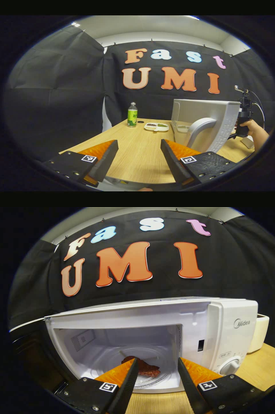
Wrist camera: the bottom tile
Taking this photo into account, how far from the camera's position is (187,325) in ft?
0.400

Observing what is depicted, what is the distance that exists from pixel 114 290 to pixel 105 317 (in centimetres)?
47.3

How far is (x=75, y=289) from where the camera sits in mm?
635

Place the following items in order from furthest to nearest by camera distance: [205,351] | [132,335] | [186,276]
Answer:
[186,276]
[132,335]
[205,351]

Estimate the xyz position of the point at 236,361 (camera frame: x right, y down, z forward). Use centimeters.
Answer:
(14.8, 9.1, 7.9)

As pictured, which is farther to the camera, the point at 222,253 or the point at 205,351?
the point at 222,253

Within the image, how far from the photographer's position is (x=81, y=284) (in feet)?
2.029

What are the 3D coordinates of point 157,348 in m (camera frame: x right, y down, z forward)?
(0.070, 0.162, 0.345)

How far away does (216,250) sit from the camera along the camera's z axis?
43.0 cm

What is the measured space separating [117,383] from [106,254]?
717 mm

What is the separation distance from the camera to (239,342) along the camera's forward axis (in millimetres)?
82

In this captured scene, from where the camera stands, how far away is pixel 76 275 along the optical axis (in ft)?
2.026

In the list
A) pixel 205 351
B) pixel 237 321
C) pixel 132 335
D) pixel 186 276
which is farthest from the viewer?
pixel 186 276

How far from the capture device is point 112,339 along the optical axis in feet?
1.378

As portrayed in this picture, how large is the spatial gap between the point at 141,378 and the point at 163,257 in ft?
2.105

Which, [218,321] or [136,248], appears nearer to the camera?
[218,321]

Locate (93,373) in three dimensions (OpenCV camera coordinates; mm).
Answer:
(-152, 213, 235)

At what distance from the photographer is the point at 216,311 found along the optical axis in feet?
0.301

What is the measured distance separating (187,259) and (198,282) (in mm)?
175

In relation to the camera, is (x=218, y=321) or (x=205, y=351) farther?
(x=205, y=351)

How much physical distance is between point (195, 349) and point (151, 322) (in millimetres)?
83

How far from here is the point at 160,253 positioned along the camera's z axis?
19.97 inches

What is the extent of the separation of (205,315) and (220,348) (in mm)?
58
